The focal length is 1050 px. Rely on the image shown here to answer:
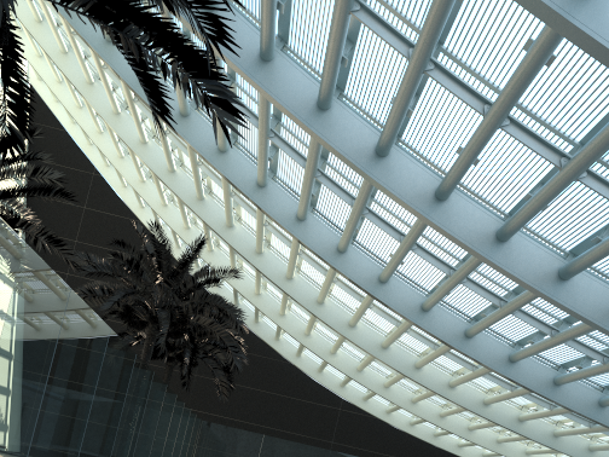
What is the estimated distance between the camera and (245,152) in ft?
66.4

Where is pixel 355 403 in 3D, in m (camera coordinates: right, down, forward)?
(1.83, 6.23, 37.28)

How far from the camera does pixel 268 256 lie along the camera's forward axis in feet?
85.0

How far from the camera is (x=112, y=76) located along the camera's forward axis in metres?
23.6

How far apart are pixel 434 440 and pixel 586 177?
27.5 m

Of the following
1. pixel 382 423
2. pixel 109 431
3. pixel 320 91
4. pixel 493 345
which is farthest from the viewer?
pixel 382 423

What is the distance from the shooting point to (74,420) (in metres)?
11.7

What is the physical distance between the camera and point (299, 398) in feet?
124

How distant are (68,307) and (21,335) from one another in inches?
61.8

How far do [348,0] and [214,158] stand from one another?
31.1 ft

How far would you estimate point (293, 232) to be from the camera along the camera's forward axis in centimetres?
1983

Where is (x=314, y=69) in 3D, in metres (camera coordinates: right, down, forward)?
(0.15, -2.02, 14.16)

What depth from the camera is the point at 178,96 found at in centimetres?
1924

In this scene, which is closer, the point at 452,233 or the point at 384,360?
the point at 452,233

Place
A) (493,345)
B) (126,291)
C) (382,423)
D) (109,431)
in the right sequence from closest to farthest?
1. (109,431)
2. (493,345)
3. (126,291)
4. (382,423)

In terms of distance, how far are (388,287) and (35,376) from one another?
436 inches

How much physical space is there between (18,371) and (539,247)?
24.4 feet

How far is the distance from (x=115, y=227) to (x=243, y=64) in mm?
25537

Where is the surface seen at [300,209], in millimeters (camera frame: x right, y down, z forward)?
(-67, -312, 19200)

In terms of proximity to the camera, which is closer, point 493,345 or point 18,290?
point 18,290

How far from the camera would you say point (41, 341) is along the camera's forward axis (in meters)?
9.30

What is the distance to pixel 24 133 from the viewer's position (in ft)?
33.2

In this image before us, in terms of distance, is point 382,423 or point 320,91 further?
point 382,423
